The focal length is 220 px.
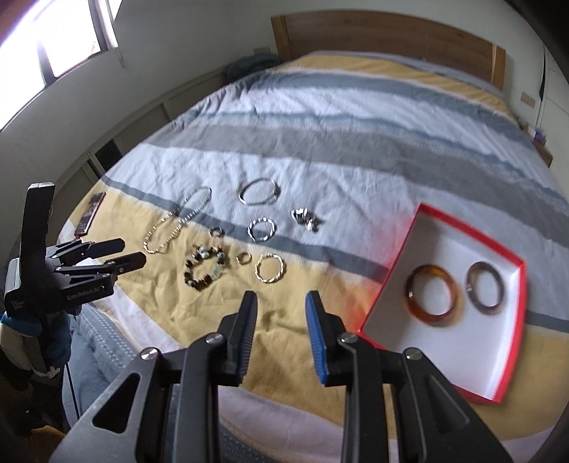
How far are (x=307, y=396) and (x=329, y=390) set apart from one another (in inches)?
0.92

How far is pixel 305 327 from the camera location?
0.217 m

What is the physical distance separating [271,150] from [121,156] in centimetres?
121.1

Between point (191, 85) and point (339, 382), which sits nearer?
point (339, 382)

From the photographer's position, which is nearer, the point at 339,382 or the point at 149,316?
the point at 339,382

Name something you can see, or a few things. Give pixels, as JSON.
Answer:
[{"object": "red box", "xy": [498, 388]}]

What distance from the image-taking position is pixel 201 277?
28.2 centimetres

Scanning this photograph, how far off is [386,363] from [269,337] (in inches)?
6.88

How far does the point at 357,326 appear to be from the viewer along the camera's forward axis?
20.8 cm

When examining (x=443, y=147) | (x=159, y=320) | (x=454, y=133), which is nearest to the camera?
(x=159, y=320)

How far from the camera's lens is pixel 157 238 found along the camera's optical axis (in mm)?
341

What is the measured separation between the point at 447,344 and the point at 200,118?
36.73 inches

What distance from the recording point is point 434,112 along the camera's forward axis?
51.4cm

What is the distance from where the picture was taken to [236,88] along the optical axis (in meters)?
0.879

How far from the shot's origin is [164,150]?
562 millimetres

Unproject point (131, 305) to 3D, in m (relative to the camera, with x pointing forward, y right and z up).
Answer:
(0.266, -0.230, -0.101)

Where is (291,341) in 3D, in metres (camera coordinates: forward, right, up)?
(0.212, 0.010, -0.107)

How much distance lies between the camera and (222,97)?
81.2cm
